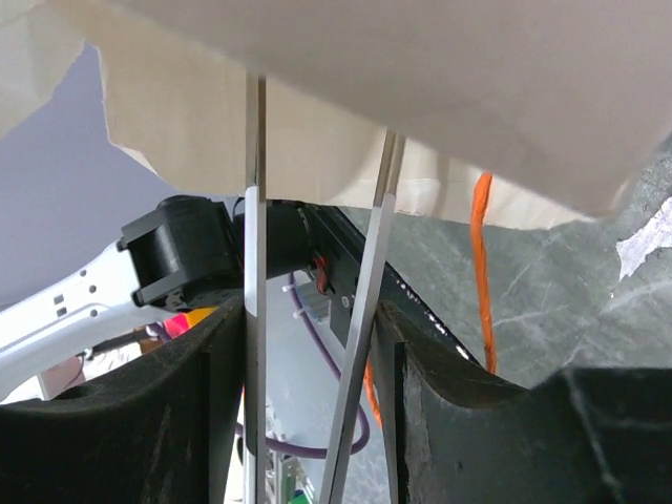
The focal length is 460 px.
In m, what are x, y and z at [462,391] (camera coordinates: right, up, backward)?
(0.020, -0.022, -0.071)

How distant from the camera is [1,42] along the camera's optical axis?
0.13 meters

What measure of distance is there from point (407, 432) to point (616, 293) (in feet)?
0.46

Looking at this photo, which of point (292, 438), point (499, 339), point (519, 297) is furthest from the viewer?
point (292, 438)

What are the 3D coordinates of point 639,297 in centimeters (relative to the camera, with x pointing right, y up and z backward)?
(11.6, -1.7, -17.5)

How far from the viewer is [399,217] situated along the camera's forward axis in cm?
30.3

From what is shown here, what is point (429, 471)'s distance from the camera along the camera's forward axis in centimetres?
6.8

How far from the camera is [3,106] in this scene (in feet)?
0.44

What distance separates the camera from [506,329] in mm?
242

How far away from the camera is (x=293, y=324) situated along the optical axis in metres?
0.53

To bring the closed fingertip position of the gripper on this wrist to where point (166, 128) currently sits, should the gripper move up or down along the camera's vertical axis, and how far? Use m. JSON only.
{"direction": "up", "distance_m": 0.060}

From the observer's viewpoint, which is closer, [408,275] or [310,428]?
[408,275]

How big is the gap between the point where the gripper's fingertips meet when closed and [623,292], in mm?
125

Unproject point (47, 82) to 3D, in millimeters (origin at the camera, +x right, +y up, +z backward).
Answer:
(-88, 52, -136)

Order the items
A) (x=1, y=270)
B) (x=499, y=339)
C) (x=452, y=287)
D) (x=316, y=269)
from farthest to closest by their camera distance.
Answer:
(x=1, y=270), (x=316, y=269), (x=452, y=287), (x=499, y=339)

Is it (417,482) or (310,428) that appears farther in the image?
(310,428)

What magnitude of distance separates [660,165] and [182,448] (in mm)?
170

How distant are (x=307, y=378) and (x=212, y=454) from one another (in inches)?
18.23

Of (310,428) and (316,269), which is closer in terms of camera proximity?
(316,269)

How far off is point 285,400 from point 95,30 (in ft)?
2.02

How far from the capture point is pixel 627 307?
0.18 metres

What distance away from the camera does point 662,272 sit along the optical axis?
16.5 cm

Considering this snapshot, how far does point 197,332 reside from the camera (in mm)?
109

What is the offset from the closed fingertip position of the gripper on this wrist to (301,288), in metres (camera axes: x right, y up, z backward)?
(-0.028, -0.020, -0.332)

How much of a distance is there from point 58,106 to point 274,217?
0.34 m

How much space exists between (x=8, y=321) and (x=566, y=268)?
39.5 cm

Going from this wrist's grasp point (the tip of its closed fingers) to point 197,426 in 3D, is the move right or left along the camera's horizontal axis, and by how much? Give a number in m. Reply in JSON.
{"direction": "left", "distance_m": 0.020}
